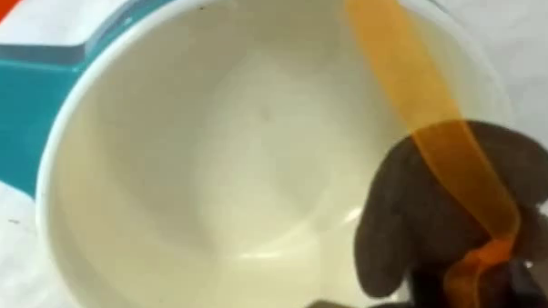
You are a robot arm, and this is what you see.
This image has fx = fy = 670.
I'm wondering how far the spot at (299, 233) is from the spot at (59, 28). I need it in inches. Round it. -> 4
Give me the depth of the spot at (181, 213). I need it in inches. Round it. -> 9
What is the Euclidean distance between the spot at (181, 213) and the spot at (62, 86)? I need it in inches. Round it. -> 4
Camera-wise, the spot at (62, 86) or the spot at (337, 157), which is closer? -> spot at (62, 86)
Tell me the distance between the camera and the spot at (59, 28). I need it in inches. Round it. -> 8
